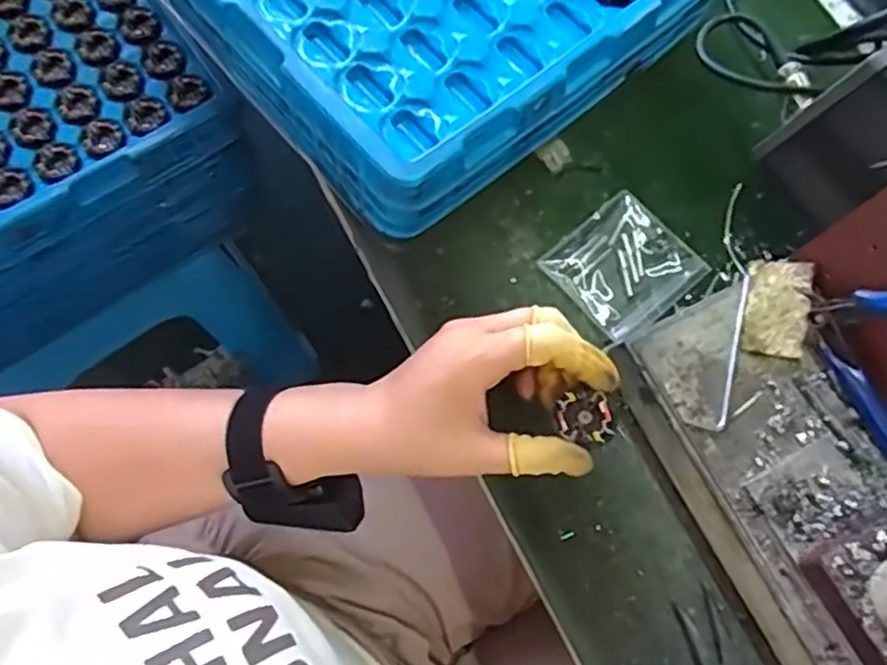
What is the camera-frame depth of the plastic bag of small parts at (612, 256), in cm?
41.6
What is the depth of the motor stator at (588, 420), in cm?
33.8
